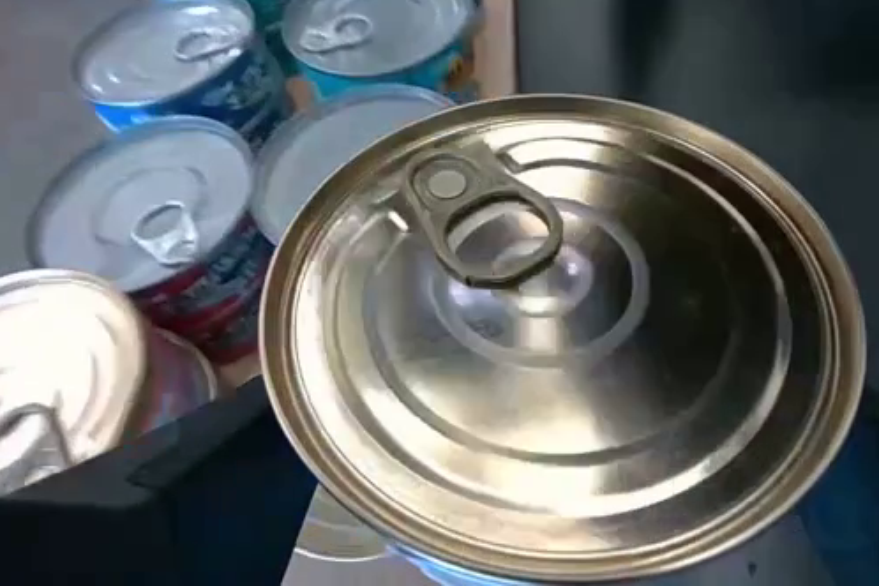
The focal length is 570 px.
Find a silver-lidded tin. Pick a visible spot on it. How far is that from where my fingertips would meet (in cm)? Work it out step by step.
Where the fingertips would meet: pixel (548, 373), depth: about 11.0 cm
Silver-lidded tin: pixel (327, 135), depth: about 21.4 cm
Ahead = object depth - fingertip depth = 21.4 - 11.0 = 10.4 cm
Right of the fingertips: about -7.3 cm
Down from the fingertips: about -7.1 cm
Distance = sqrt(ahead^2 + right^2 + down^2) = sqrt(10.4^2 + (-7.3)^2 + (-7.1)^2) = 14.6 cm
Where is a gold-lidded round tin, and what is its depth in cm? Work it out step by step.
Location: (563, 380)
Edges: (262, 338), (863, 338)
Span in pixels = 863 - 262 = 601 px
Actual span: about 8.7 cm
Depth = focal length * actual span / span in pixels = 570 * 8.7 / 601 = 8.3 cm
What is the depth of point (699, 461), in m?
0.076
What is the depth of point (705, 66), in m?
0.513
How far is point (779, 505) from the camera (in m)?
0.070
